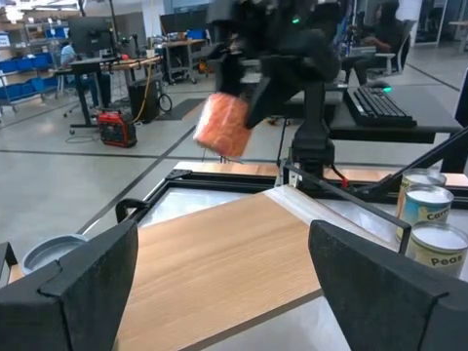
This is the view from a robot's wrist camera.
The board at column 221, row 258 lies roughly 25.6 cm from the fingertips.
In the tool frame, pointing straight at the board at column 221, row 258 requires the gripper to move down.
